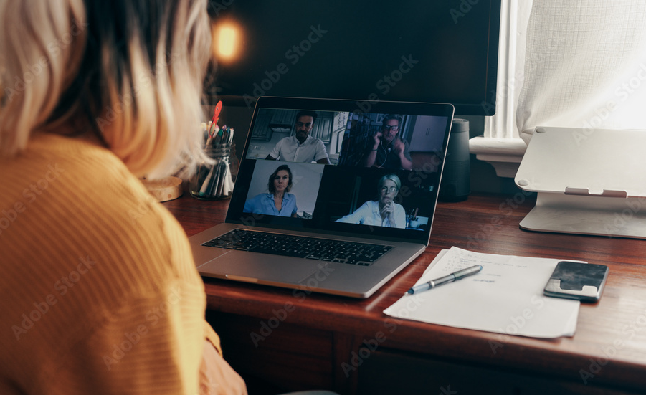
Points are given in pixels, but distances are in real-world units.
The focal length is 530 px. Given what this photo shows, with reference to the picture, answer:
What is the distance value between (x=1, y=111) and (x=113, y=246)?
0.18 meters

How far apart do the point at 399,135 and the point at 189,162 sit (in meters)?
0.49

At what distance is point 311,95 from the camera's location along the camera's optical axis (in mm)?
1129

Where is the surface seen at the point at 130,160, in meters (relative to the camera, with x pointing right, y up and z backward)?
(-0.20, 0.04, -0.54)

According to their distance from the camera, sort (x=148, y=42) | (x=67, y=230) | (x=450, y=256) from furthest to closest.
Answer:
(x=450, y=256)
(x=148, y=42)
(x=67, y=230)

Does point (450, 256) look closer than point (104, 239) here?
No

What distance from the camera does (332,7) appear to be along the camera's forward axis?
1060 mm

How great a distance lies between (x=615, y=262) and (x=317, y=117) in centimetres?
55

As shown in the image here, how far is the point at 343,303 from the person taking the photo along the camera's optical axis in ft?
2.11

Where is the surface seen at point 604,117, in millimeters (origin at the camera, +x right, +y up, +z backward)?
(553, 158, -1046)

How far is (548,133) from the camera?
100 cm

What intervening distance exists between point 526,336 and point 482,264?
22 centimetres

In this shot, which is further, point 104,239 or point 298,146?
point 298,146

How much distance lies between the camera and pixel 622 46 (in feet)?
3.31

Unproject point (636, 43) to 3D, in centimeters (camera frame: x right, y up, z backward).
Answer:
(59, 29, -99)

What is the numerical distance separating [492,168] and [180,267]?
93cm

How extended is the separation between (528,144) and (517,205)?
14cm

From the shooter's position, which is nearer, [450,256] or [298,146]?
[450,256]

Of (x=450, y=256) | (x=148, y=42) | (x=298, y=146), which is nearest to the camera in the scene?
(x=148, y=42)

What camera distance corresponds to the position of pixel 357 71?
1.07m

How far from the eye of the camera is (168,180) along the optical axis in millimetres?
1237

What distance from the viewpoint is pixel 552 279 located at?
0.66 metres

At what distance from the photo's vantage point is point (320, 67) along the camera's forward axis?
3.61ft
